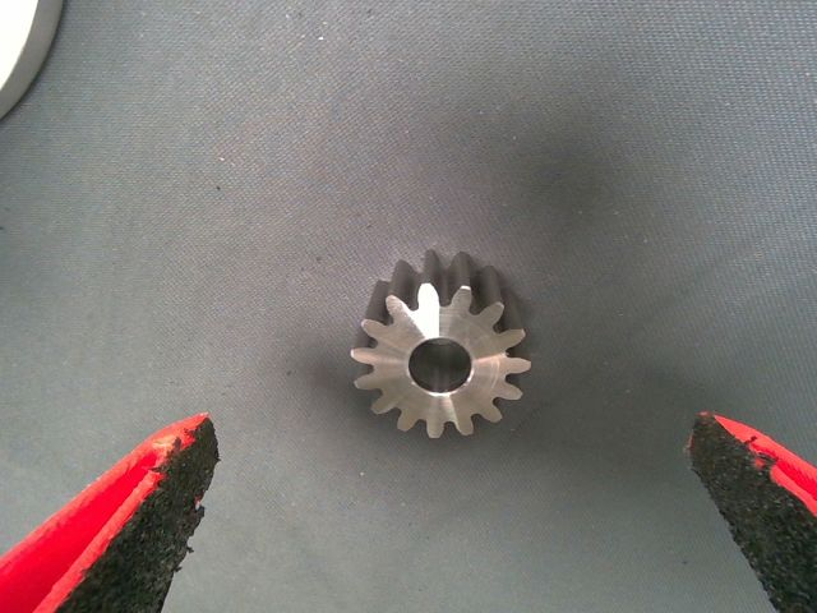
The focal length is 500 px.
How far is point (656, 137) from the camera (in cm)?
11.5
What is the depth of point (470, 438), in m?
0.154
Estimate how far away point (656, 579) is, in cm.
17.4
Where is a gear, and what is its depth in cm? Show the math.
Location: (441, 326)
Endpoints: (366, 316), (518, 374)
Size in pixels = sqrt((518 - 366)**2 + (374 - 316)**2) = 163 px
Actual size ~ 3.8 cm
Distance = focal length * actual size / size in pixels = 500 * 3.8 / 163 = 11.7 cm
